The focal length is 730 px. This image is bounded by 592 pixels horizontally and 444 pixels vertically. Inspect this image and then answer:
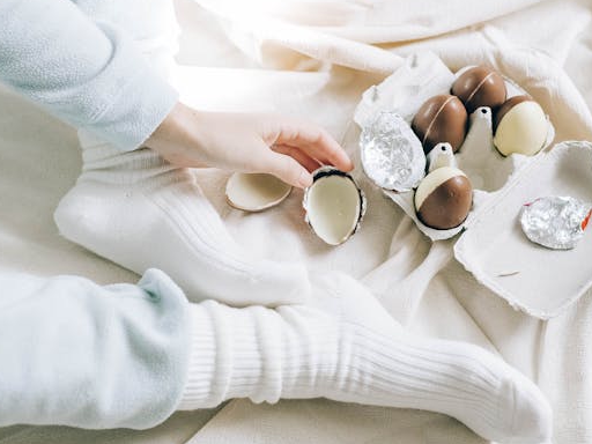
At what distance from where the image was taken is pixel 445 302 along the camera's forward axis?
2.19 ft

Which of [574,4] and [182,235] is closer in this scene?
[182,235]

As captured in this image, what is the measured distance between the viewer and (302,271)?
607mm

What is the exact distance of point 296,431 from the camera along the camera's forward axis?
616 mm

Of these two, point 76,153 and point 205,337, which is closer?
point 205,337

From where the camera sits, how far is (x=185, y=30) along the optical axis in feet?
2.62

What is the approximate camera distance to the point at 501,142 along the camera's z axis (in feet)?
2.24

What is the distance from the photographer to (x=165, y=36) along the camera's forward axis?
2.27 ft

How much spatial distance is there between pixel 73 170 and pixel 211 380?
0.26 m

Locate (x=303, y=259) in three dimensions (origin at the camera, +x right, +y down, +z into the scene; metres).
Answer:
(0.01, 0.04, 0.68)

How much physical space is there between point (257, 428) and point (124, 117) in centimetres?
28

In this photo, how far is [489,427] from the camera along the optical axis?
588 millimetres

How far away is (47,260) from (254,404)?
8.8 inches

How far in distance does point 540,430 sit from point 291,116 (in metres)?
0.36

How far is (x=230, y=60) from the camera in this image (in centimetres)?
79

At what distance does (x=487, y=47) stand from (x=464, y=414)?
1.20 feet

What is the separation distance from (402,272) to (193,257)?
192mm

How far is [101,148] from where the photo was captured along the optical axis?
0.64 meters

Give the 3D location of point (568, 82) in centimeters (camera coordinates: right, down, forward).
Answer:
(27, -14, 70)

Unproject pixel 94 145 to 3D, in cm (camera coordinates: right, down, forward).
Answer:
(-18, -7, 65)

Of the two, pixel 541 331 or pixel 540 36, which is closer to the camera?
pixel 541 331
